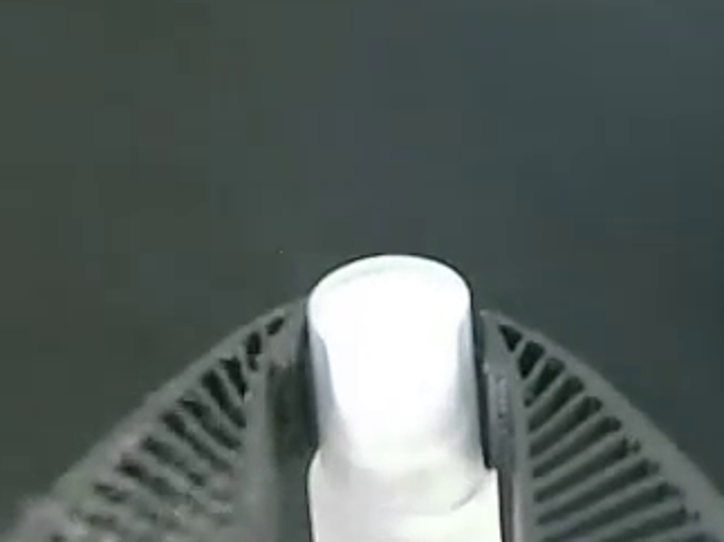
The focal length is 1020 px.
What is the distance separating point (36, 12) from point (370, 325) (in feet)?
1.17

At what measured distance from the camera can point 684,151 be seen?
1.304 ft

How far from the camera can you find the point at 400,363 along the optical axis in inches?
4.89

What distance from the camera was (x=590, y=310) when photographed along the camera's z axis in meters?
0.38

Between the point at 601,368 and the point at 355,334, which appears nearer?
the point at 355,334

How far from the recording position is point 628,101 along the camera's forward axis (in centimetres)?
40.7

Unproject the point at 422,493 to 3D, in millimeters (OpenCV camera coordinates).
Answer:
(8, 28, 131)

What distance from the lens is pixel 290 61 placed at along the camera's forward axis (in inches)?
16.52

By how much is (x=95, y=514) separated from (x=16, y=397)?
0.29 m

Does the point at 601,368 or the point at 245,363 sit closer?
the point at 245,363

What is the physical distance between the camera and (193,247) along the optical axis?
0.39 metres

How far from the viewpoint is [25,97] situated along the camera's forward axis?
1.374ft

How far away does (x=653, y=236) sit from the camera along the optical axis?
1.266 ft

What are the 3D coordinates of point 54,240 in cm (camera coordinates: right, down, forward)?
(-11.5, -1.2, 39.6)

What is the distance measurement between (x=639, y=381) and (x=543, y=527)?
28.5 centimetres

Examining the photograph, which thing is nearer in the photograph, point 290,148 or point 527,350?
point 527,350

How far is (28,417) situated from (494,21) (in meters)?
0.24

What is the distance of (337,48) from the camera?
0.42m

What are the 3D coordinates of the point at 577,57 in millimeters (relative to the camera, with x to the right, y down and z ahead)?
(90, -90, 415)

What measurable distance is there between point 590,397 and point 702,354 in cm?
28.0

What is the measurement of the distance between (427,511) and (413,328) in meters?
0.02
